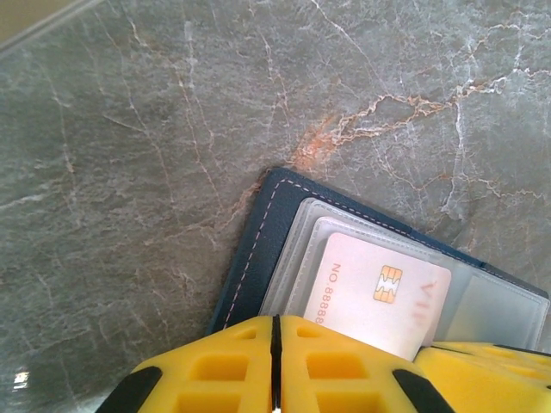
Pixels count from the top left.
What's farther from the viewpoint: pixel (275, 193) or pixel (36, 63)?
pixel (275, 193)

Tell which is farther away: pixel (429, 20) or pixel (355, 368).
pixel (429, 20)

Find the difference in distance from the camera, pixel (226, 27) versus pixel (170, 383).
1.0 inches

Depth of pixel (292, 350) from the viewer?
2.8 inches

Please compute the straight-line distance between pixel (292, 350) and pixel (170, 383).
1.0 inches

